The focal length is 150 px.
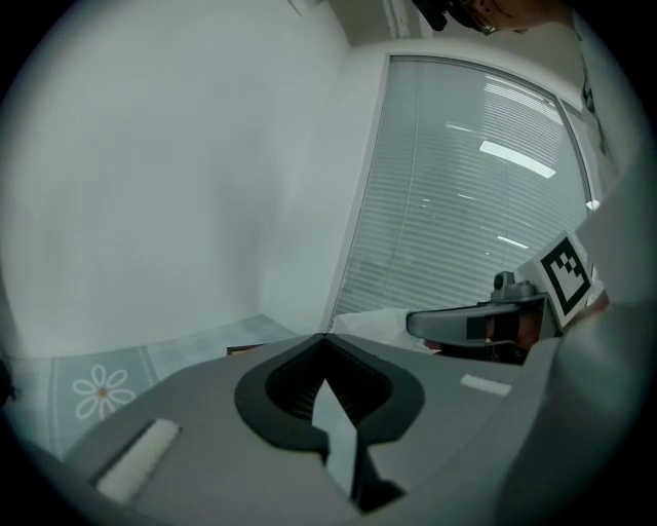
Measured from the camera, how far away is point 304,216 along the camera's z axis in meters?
0.591

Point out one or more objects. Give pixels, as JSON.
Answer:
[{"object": "tissue", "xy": [374, 322]}]

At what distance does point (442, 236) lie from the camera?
439 mm

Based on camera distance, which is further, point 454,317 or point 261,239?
point 261,239

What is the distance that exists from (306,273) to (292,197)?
32.4cm

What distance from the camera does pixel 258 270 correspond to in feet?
1.869

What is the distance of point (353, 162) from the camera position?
532mm

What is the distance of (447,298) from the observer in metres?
0.428

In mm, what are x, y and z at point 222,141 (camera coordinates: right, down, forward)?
(-284, -323, 303)

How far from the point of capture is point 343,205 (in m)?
0.542

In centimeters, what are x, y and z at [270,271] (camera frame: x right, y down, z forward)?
(-24.7, 4.3, 63.5)

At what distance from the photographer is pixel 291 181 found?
594mm

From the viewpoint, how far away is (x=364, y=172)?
0.519 metres

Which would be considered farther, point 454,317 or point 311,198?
point 311,198

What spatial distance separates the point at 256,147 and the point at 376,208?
0.453 metres

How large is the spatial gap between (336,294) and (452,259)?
0.410 m

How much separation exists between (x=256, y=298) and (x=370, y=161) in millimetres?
699

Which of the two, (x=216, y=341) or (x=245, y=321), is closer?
(x=216, y=341)
